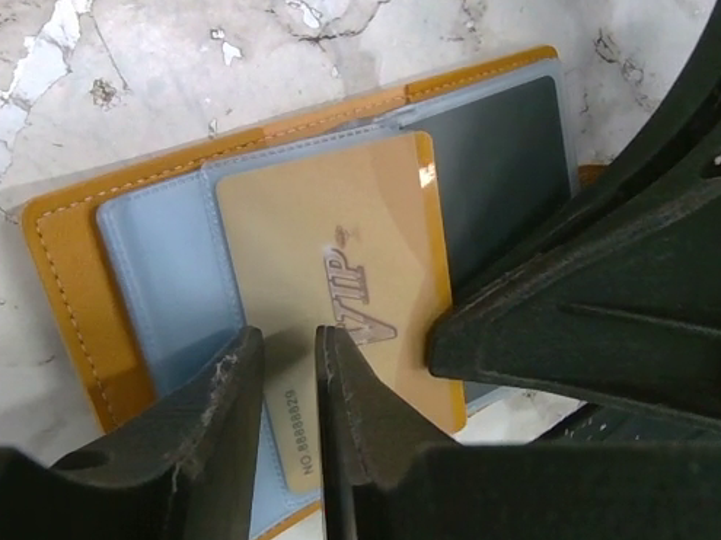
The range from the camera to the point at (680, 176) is 14.0 cm.
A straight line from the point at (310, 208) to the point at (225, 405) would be 6.9 cm long.
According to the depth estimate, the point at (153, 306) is 13.7 cm from the camera.
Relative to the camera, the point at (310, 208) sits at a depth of 15.2 cm.
